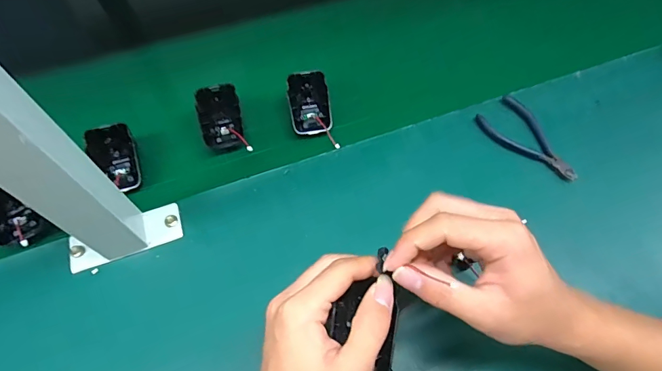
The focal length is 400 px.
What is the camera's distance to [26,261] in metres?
0.389

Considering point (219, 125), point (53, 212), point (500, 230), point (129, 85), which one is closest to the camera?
point (500, 230)

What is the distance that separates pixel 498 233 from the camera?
227 millimetres

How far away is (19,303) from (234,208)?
0.662 ft

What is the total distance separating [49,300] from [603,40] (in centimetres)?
115.6

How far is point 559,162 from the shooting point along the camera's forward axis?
400mm

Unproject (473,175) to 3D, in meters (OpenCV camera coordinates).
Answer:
(0.155, -0.010, 0.426)

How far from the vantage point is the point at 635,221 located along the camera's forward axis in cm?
37.8

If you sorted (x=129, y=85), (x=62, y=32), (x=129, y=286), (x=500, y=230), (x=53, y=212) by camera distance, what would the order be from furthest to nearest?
(x=129, y=85)
(x=62, y=32)
(x=129, y=286)
(x=53, y=212)
(x=500, y=230)

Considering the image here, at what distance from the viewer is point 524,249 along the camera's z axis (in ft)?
0.739

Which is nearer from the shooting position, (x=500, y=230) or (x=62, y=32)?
(x=500, y=230)

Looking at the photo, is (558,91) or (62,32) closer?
(558,91)

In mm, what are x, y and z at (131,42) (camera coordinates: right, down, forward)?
(-369, -267, 768)

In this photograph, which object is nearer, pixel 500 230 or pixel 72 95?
pixel 500 230

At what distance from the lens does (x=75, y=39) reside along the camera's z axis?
2.355 feet

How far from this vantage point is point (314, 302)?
0.243 meters

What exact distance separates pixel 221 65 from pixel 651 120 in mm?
751

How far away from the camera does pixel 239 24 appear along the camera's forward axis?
2.767 feet

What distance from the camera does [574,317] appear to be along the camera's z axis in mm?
236

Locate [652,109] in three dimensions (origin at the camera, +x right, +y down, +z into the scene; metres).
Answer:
(0.373, -0.088, 0.445)

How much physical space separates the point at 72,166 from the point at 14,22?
547 mm

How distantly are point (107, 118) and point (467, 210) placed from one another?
0.761 m

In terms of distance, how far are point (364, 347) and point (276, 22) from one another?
0.780 m
